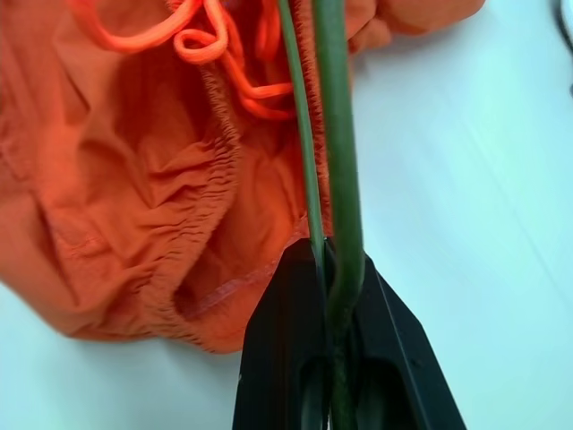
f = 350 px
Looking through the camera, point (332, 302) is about 2.5 inches away.
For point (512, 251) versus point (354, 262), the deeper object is point (512, 251).
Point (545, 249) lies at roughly 10.8 inches from the camera.
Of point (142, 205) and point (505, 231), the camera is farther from point (505, 231).
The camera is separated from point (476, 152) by 10.5 inches.
